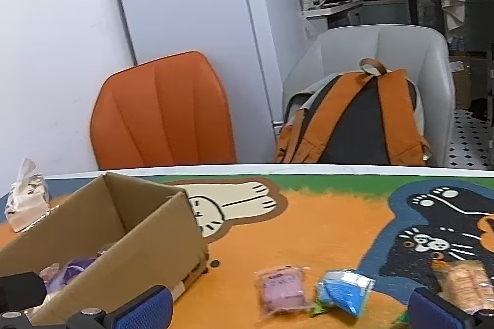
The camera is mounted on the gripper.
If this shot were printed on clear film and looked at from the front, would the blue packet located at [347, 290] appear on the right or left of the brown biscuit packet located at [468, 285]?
left
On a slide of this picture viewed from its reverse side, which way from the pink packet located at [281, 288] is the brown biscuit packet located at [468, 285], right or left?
left
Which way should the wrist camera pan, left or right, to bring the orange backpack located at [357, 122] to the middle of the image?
right
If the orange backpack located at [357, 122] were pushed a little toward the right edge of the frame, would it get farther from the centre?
yes
